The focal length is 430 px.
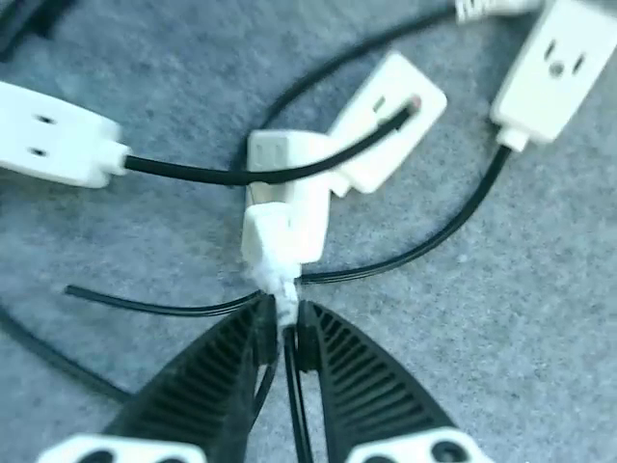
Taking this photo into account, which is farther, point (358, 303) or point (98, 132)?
point (358, 303)

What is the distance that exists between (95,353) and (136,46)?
0.125 metres

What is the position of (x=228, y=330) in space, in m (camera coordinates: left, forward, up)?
(0.023, 0.109, -0.025)

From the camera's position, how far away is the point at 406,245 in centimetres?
19.2

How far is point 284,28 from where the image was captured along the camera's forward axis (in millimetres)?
179

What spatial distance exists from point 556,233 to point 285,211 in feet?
0.431

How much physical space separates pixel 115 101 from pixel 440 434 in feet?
0.546

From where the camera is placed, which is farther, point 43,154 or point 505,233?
point 505,233

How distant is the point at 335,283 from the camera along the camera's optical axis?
190mm

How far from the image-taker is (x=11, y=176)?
0.172 meters

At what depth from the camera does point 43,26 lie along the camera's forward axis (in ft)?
0.553

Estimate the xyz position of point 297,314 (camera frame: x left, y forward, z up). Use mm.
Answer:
(7, 126, -24)

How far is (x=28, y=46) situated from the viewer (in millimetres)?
169

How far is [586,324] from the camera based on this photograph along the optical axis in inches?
8.00

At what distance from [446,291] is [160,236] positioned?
126mm

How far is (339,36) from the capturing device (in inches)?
7.17

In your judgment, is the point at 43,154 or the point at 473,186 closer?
the point at 43,154

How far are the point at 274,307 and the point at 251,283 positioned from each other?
6.3 centimetres

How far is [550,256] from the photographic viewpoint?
0.199 m

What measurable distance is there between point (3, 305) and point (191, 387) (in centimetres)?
13.2

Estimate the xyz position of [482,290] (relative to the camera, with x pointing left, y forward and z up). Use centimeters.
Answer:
(-7.3, 19.7, -2.7)
